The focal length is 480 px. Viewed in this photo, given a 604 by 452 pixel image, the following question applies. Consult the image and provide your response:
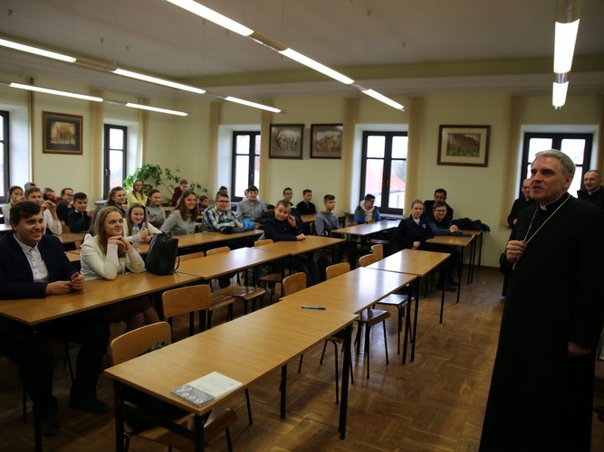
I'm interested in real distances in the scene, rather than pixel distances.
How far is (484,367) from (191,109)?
9.64 m

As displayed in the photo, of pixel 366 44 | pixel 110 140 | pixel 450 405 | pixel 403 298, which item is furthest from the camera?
pixel 110 140

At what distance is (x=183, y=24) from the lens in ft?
23.5

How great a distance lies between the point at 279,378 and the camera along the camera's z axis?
3.75m

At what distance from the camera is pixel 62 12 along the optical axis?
22.4ft

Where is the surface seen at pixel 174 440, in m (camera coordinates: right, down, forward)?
(-0.57, 0.95, 2.10)

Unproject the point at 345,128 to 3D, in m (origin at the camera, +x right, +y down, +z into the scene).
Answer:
(0.91, -2.03, 9.94)

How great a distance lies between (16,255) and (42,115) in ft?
23.3

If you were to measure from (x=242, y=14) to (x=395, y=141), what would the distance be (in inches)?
185

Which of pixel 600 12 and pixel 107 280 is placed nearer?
pixel 107 280

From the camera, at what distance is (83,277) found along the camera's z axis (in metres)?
3.42

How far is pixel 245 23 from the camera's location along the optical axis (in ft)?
22.9

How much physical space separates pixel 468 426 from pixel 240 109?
30.8ft

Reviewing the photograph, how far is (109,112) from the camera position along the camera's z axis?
1032 cm

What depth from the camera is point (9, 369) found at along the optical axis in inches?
146

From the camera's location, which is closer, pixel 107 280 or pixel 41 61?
pixel 107 280

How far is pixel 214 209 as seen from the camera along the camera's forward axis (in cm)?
674

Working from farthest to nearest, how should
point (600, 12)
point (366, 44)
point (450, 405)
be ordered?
1. point (366, 44)
2. point (600, 12)
3. point (450, 405)

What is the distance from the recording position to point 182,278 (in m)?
3.82

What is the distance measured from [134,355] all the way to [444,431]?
2018 millimetres

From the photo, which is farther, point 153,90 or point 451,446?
point 153,90

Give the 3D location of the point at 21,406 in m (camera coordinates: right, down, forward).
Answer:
(-1.88, 1.21, 3.15)

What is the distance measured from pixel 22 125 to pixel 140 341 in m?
8.24
